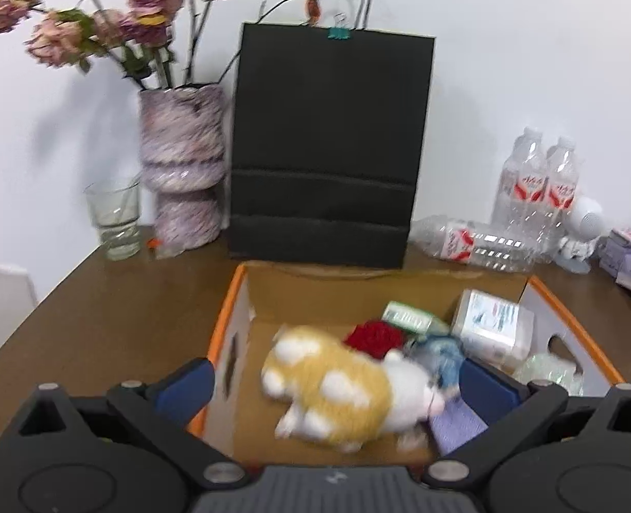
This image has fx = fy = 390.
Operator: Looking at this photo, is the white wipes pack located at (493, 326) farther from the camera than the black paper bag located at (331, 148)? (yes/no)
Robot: no
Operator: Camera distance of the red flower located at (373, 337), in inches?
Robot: 14.2 inches, roughly.
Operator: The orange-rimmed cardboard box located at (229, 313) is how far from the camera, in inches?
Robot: I'd say 12.5 inches.
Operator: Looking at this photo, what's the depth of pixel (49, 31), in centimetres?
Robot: I'd estimate 31.1 centimetres.
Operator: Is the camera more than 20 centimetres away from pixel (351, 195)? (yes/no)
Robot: yes
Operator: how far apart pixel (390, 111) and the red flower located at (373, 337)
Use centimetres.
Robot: Straight line: 29.1 centimetres.
